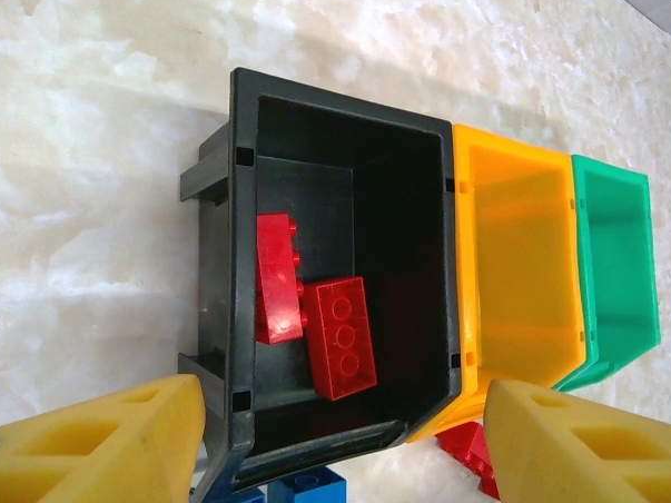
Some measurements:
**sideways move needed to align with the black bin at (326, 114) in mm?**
left: 8 mm

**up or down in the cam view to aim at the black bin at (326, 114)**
up

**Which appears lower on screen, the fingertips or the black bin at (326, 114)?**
the fingertips

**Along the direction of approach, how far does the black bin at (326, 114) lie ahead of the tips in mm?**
around 128 mm

